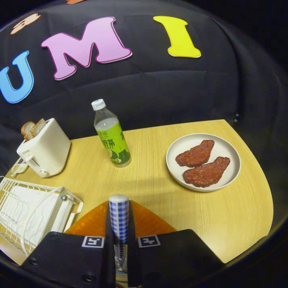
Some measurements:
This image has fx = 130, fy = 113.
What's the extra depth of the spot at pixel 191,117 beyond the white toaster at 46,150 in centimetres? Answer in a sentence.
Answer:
The distance from the camera to the spot at pixel 191,117 exceeds that to the white toaster at 46,150 by 28.1 cm.
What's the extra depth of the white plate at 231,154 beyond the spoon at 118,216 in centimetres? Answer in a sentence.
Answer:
The distance from the camera to the white plate at 231,154 exceeds that to the spoon at 118,216 by 21.0 cm.
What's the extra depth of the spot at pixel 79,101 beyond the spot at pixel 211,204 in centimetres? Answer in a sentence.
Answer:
The distance from the camera to the spot at pixel 79,101 exceeds that to the spot at pixel 211,204 by 27.4 cm.
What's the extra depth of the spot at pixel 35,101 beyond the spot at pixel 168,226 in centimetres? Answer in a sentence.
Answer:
The distance from the camera to the spot at pixel 35,101 exceeds that to the spot at pixel 168,226 by 36.9 cm.
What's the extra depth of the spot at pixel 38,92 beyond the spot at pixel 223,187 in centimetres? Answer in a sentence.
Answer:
The distance from the camera to the spot at pixel 38,92 exceeds that to the spot at pixel 223,187 by 20.1 cm.
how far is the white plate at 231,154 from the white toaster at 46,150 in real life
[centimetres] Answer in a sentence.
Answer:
The real-world distance between the white toaster at 46,150 and the white plate at 231,154 is approximately 53.4 cm.
